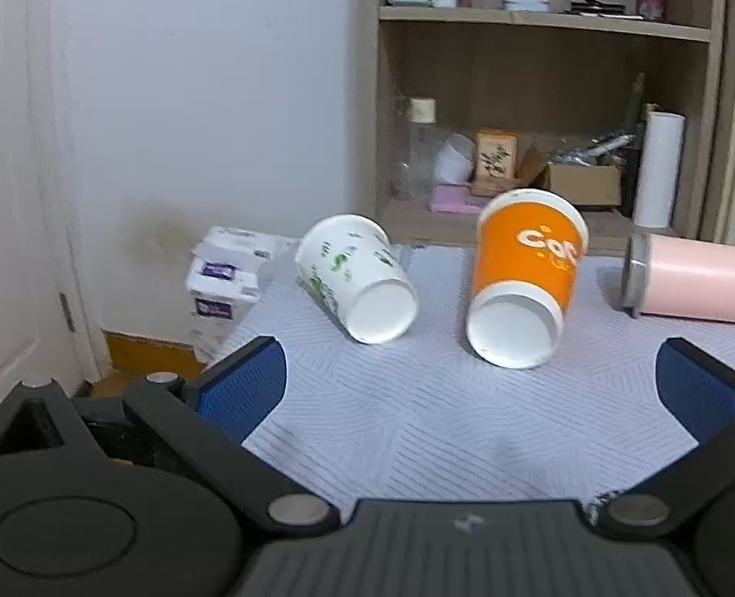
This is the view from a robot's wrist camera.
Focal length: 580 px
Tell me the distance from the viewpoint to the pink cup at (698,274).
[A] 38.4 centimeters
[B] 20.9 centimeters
A
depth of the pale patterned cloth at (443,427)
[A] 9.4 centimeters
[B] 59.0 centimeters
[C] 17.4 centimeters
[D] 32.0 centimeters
D
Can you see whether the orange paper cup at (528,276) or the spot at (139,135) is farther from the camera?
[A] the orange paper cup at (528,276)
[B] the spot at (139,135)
B
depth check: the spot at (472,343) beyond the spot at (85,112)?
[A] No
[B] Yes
A
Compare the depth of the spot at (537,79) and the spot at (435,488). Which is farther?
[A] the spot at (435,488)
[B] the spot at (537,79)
B
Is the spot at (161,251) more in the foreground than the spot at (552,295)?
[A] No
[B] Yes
A
